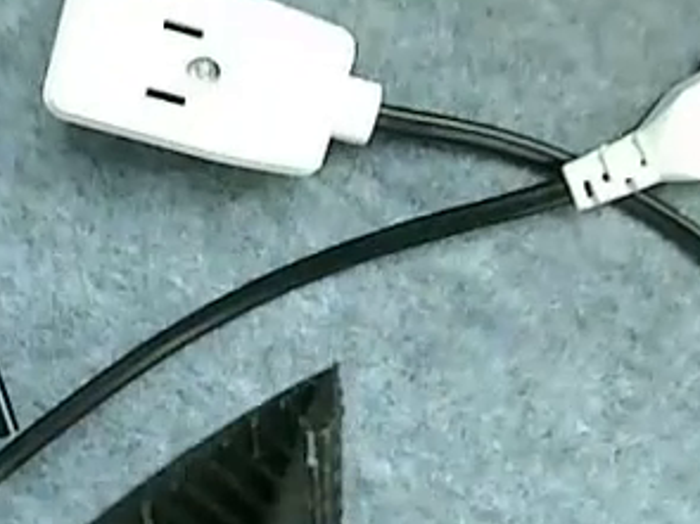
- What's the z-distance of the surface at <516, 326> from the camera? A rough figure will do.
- The image puts the surface at <516, 326> at a depth of 21cm.
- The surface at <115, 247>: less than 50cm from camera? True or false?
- true
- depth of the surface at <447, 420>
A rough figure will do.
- The camera's distance to the surface at <447, 420> comes out to 22cm.
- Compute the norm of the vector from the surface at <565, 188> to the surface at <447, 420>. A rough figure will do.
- The segment joining the surface at <565, 188> and the surface at <447, 420> has a length of 5cm.
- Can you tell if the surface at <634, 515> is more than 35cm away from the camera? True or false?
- false
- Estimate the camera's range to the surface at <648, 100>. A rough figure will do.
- Judging by eye, the surface at <648, 100> is 20cm from the camera.
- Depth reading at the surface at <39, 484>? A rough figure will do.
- Seen from the camera, the surface at <39, 484> lies at a depth of 22cm.
